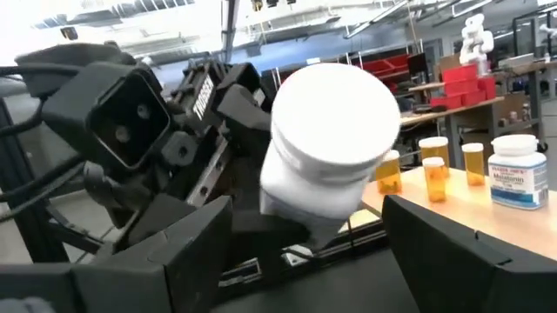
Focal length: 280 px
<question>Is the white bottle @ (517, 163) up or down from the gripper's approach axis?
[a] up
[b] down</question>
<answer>[b]</answer>
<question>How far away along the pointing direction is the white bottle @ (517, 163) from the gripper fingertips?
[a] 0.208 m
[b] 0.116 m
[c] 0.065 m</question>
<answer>[a]</answer>
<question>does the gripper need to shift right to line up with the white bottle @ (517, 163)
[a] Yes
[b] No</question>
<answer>[a]</answer>
